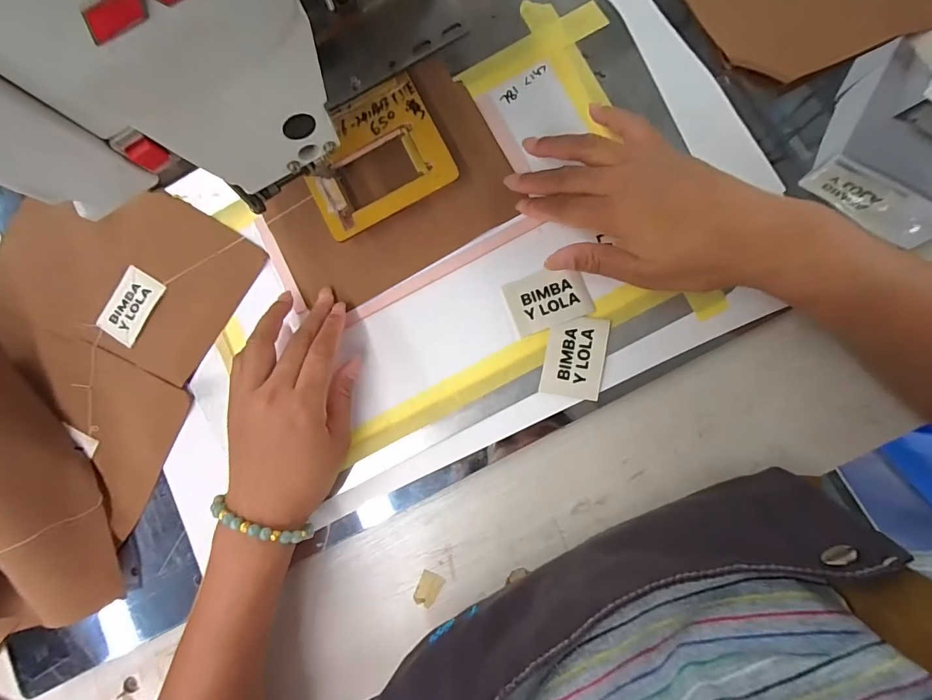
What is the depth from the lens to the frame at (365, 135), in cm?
31.3
